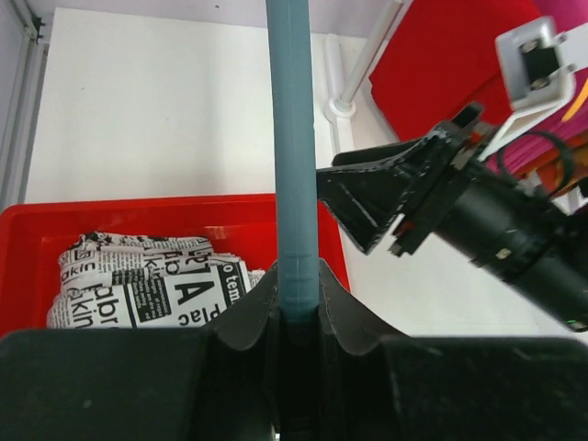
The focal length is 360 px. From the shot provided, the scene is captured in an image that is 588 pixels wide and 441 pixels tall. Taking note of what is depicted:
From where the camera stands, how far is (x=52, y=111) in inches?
22.92

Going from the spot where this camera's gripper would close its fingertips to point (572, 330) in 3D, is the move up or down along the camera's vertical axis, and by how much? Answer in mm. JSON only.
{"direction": "down", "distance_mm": 47}

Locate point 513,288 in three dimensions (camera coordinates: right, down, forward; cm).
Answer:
(13.5, 4.2, 22.5)

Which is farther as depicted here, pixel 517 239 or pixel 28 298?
pixel 28 298

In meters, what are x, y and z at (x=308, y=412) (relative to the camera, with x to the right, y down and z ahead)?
(0.002, 0.050, 0.093)

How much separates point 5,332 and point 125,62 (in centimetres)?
47.8

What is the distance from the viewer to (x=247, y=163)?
2.053 feet

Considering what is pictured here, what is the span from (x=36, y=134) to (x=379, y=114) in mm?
612

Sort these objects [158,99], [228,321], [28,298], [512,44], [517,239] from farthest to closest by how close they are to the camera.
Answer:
[158,99]
[28,298]
[517,239]
[512,44]
[228,321]

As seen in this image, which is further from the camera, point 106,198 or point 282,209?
point 106,198

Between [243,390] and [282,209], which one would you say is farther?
[282,209]

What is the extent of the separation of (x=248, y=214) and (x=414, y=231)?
0.350 metres

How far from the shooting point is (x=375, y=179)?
0.236m

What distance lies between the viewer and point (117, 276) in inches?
18.52

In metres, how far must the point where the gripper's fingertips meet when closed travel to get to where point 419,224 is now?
0.112

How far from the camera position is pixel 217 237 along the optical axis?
0.558 meters

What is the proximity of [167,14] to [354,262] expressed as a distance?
59.7 centimetres

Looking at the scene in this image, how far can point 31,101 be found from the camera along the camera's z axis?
1.972 ft

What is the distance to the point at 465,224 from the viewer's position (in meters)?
0.222

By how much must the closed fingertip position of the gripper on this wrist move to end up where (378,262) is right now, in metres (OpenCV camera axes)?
(0.134, 0.051, 0.463)

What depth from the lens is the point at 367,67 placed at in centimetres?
59.1

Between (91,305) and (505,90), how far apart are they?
0.603 metres

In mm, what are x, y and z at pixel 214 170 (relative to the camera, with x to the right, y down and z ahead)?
(-143, -86, 608)

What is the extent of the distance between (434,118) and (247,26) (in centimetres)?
43.4

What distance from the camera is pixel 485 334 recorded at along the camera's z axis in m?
0.607

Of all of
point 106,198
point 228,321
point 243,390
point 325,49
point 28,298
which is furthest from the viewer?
point 325,49

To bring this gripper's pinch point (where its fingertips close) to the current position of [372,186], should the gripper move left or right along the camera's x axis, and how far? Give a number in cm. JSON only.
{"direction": "right", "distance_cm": 4.8}
